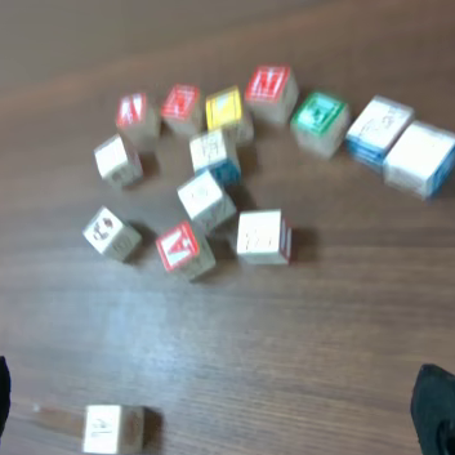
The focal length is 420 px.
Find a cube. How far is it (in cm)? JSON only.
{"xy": [419, 161], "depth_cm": 25.4}
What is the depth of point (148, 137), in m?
0.400
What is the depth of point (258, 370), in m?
0.280
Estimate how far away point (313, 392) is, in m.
0.260
